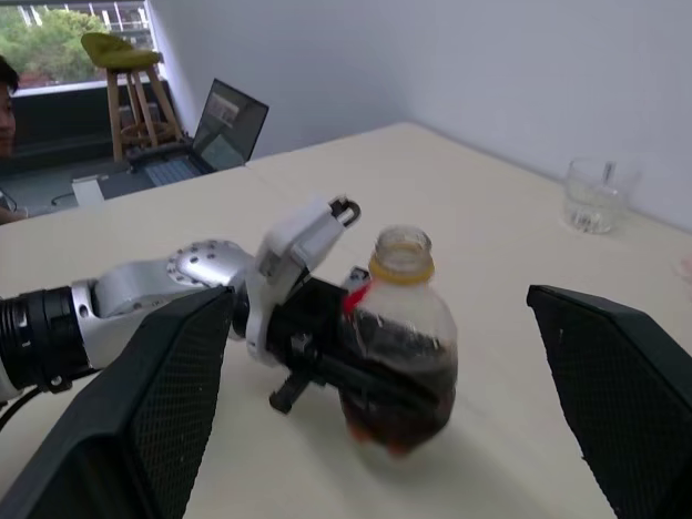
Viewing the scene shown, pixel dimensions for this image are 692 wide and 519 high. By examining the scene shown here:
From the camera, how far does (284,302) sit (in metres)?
0.270

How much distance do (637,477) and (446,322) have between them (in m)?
0.184

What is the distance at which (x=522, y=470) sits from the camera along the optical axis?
31.7 centimetres

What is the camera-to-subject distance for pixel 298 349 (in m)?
0.261

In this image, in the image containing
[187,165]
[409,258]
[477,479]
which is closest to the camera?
[409,258]

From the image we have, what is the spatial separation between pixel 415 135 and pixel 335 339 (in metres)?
0.725

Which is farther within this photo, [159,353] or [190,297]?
[190,297]

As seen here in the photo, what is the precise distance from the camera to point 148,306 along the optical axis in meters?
0.274

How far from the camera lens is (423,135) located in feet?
2.975

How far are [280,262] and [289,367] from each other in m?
0.081

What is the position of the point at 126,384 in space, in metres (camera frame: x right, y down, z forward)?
(-0.031, 0.018, 0.061)

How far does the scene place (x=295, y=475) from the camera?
0.311m

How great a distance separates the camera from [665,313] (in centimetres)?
45.8

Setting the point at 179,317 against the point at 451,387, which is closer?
the point at 179,317

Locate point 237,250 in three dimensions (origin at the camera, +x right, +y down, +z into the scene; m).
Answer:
(-0.078, -0.007, 0.313)

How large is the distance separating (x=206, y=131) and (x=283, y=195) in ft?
1.813

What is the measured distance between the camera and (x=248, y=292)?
0.266 meters
